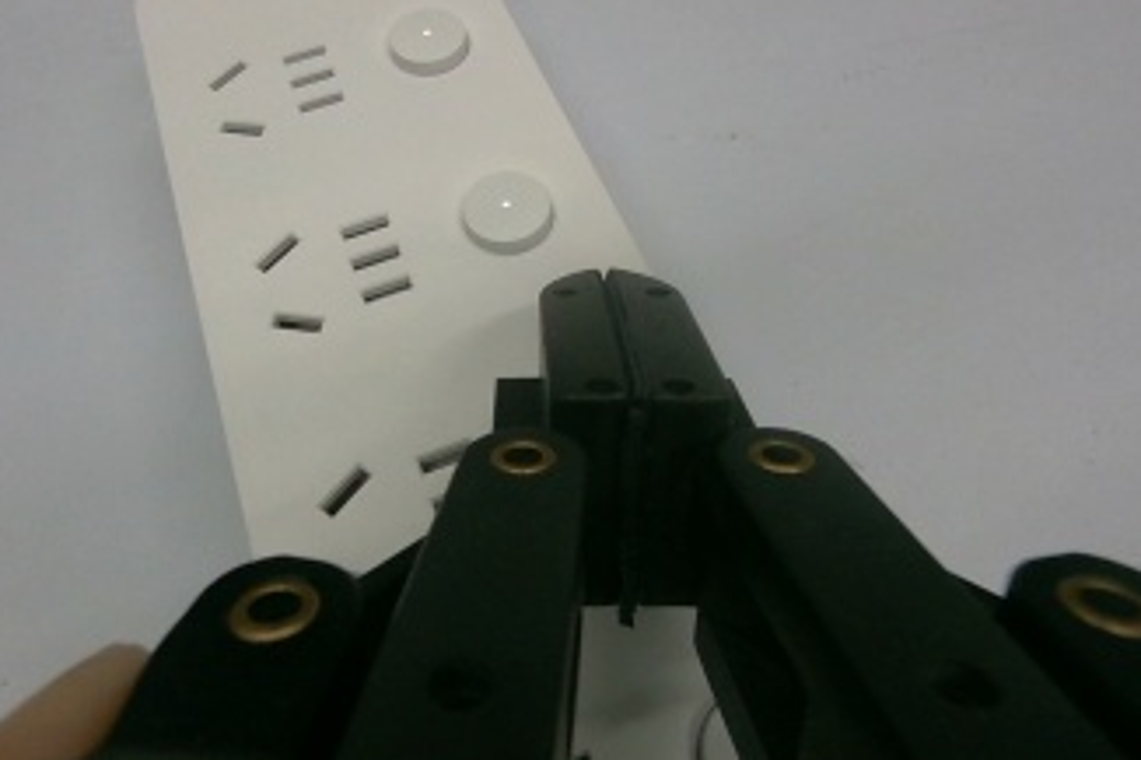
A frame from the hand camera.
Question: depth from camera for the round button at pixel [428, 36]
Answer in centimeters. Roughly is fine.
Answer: 15 centimeters

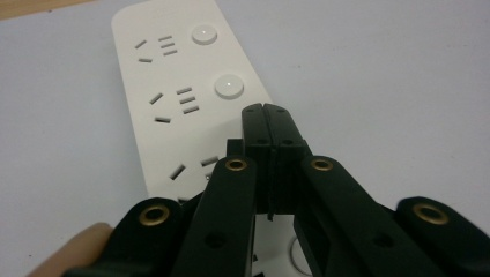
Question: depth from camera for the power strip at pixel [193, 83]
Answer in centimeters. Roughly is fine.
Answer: 14 centimeters

